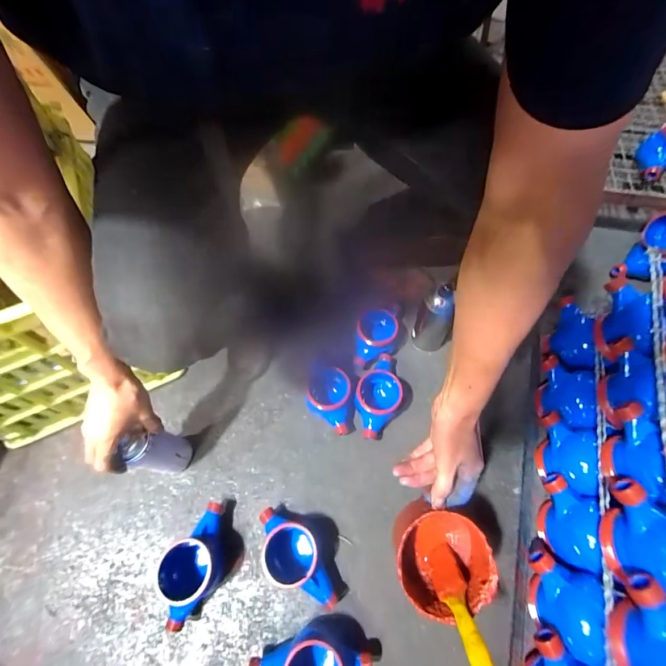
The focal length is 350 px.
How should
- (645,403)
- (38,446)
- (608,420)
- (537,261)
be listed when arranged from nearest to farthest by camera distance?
(537,261)
(645,403)
(608,420)
(38,446)

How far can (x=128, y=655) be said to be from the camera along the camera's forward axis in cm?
49.7

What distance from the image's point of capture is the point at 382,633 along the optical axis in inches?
19.45

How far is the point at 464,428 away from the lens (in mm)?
383

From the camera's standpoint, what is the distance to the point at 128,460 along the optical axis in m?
0.49

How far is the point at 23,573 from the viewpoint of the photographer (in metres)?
0.55

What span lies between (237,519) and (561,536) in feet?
1.53

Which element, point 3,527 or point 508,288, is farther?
point 3,527

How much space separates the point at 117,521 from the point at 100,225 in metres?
0.52

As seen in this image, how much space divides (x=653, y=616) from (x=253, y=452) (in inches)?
21.27

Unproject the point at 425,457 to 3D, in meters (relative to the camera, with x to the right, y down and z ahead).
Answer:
(0.120, 0.162, 0.454)

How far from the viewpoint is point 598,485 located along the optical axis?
398mm

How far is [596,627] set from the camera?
0.33 metres

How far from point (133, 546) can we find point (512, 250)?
2.255 feet

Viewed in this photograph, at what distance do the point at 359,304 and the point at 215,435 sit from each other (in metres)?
0.40

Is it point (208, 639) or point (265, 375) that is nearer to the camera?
point (208, 639)

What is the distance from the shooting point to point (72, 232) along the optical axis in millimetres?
335

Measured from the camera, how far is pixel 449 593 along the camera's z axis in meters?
0.39

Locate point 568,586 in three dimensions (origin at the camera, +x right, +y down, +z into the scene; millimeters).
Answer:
(247, 266, 365)

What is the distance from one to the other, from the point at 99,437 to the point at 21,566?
332mm

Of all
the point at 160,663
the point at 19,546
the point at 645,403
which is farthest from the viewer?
the point at 19,546

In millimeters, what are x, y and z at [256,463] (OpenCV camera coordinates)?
(-137, 235, 626)

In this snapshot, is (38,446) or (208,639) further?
(38,446)
